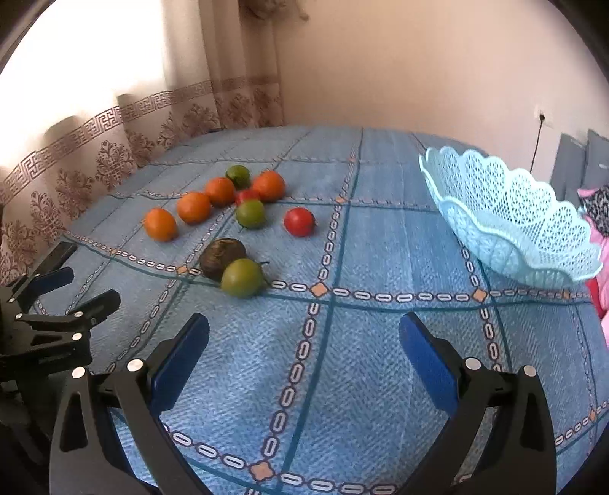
Prompt: Distance between point column 326, row 221 and point column 472, row 141 please
A) 48.4 inches
B) 81.2 inches
C) 136.0 inches
D) 28.9 inches
Response: A) 48.4 inches

Prompt: the depth at point column 487, row 330?
A) 12.8 inches
B) 7.7 inches
C) 4.6 inches
D) 21.4 inches
Response: C) 4.6 inches

Prompt: Find the distance between point column 290, row 140 and point column 276, row 350.
A) 10.6 inches
B) 17.0 inches
Response: B) 17.0 inches

